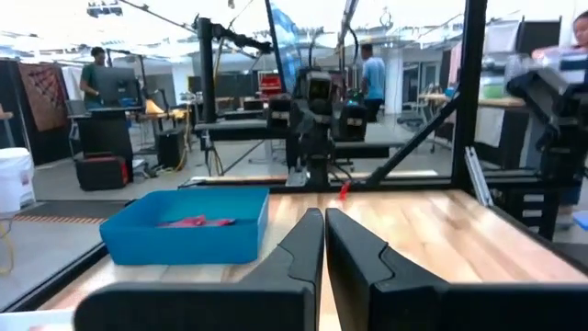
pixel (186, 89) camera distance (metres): 4.67
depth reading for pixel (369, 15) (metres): 4.08
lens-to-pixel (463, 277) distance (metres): 0.41
